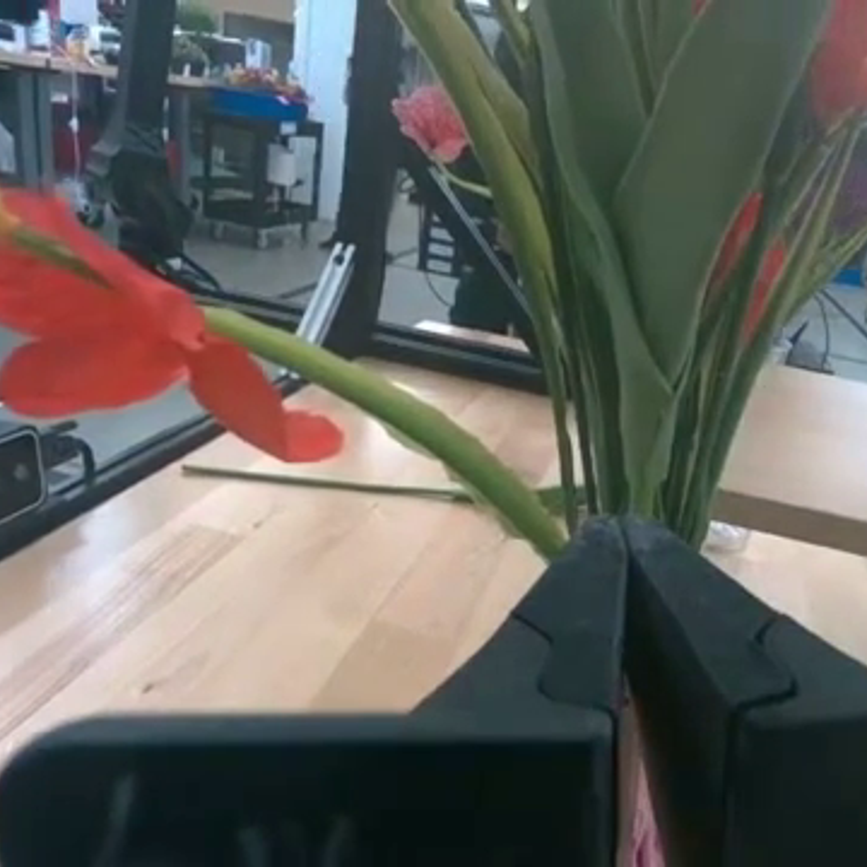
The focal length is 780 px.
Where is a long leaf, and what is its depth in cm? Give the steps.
Location: (692, 172)
Edges: (638, 146), (750, 191)
Size in the image = sqrt((750 - 638)^2 + (191 - 146)^2) = 121 px
Real size: about 1.6 cm
Distance from the camera = focal length * real size / size in the image = 780 * 1.6 / 121 = 10.3 cm
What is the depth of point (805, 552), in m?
0.550
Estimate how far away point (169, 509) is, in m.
0.449
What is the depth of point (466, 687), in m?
0.062
